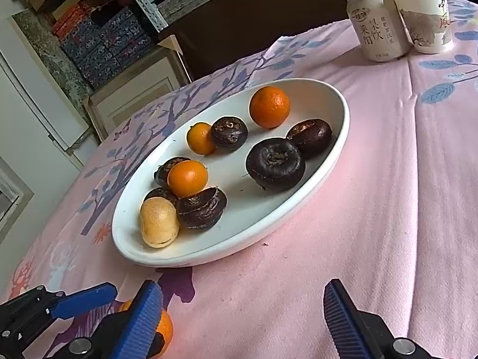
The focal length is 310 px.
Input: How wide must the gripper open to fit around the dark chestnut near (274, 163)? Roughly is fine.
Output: The physical width of the dark chestnut near (274, 163) comes out to 0.04 metres.
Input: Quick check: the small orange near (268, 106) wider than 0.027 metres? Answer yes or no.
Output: Yes.
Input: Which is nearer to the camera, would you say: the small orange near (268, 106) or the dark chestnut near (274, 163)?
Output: Between the small orange near (268, 106) and the dark chestnut near (274, 163), the one more in the foreground is the dark chestnut.
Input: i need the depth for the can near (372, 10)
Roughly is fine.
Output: The distance between the lens and the can near (372, 10) is 0.29 metres.
